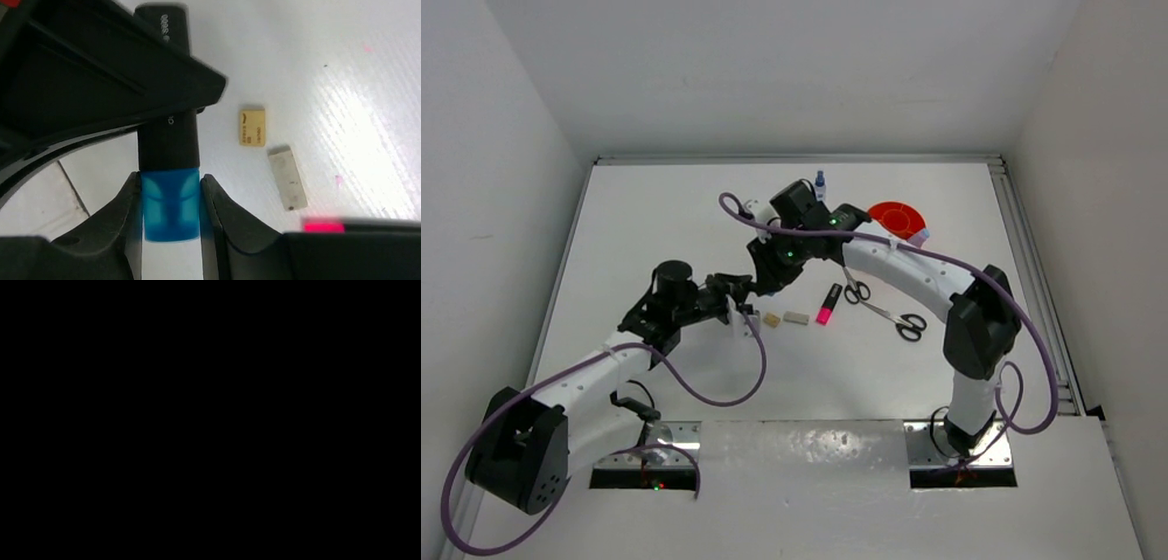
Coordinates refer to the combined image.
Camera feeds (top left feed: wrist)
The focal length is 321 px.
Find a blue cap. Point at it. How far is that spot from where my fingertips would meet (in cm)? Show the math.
Where the fingertips would meet: at (173, 181), depth ≈ 14.9 cm
Blue cap: at (170, 206), depth ≈ 13.5 cm
Forward = object depth - fingertip depth = 13.5 - 14.9 = -1.4 cm
Right of the fingertips ≈ -0.1 cm
Down from the fingertips ≈ 0.9 cm
Distance = sqrt(forward^2 + right^2 + down^2) = sqrt((-1.4)^2 + (-0.1)^2 + 0.9^2) = 1.7 cm
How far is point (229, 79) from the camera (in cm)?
29.2
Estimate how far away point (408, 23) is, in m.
0.238
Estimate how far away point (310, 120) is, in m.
0.275
